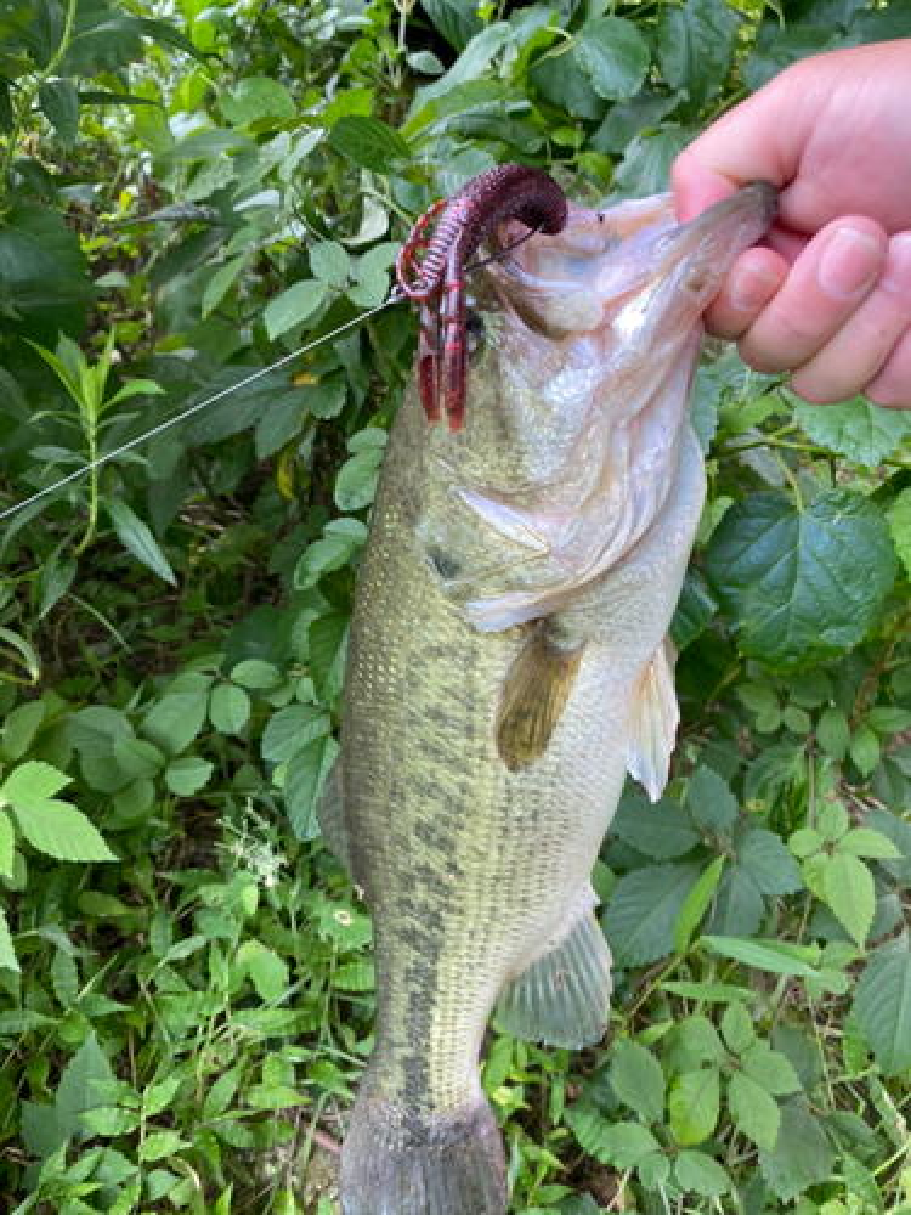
Question: Could you tell me the width of the green leaf @ (800, 577)?
[1] 12.6 cm
[2] 7.4 cm
Answer: [2]

Question: Now determine: the red soft plastic worm lure @ (450, 266) or the green leaf @ (800, 577), which is farther from the camera?
[1] the green leaf
[2] the red soft plastic worm lure
Answer: [1]

